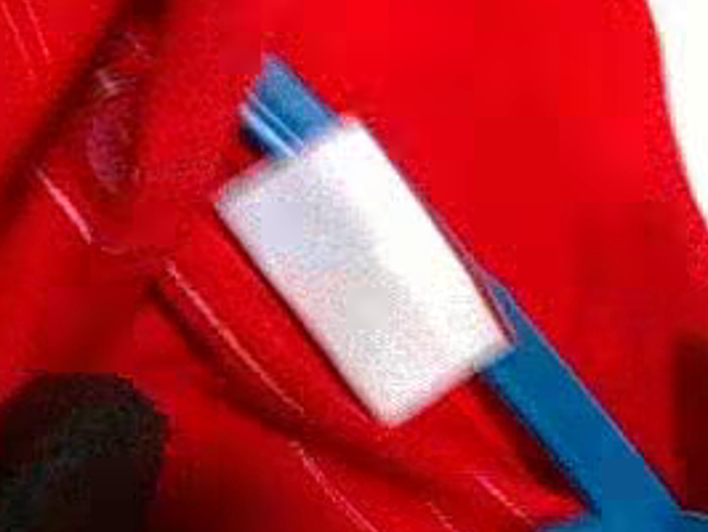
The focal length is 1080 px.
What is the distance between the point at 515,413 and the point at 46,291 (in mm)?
53

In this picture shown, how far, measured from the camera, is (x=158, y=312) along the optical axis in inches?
4.39

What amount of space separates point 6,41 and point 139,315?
3.3cm

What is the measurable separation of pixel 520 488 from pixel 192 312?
4.0 cm

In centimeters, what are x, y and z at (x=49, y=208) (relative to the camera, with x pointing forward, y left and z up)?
(9.9, 2.8, 0.5)

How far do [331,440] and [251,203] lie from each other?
2.7 centimetres

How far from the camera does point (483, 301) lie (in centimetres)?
12.4

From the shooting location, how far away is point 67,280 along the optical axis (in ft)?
0.33

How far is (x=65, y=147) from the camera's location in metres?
0.10

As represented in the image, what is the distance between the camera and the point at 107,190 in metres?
0.10

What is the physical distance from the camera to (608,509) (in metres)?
0.12

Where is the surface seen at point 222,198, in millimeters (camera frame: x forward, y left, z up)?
(116, 14, 7)

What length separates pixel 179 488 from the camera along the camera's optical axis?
0.344 ft

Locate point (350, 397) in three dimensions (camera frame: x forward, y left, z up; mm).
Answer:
(114, 0, -14)

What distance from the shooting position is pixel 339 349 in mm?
115

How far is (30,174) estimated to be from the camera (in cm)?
9.7

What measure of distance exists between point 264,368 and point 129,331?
1.4 centimetres
